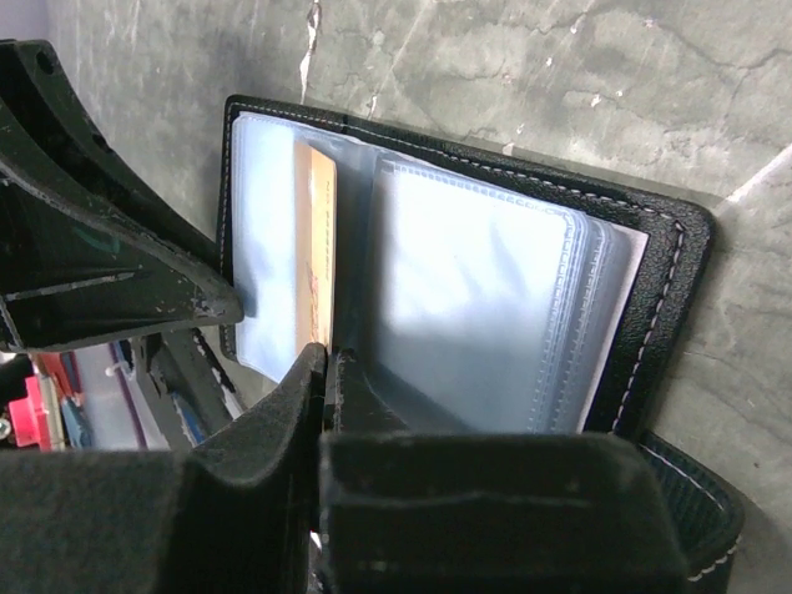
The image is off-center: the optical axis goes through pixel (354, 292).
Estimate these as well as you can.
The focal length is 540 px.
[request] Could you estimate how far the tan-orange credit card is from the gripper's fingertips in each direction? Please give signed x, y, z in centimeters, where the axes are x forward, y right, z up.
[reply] (0.3, -0.5, 5.3)
